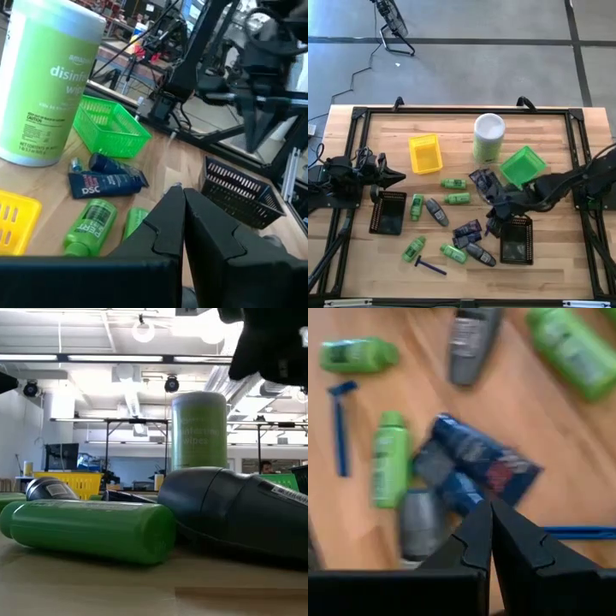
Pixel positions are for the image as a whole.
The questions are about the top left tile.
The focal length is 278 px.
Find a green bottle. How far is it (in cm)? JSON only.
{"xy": [90, 227], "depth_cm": 30.2}
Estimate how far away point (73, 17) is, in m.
0.30
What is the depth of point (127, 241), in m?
0.07
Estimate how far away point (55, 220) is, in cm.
32.4
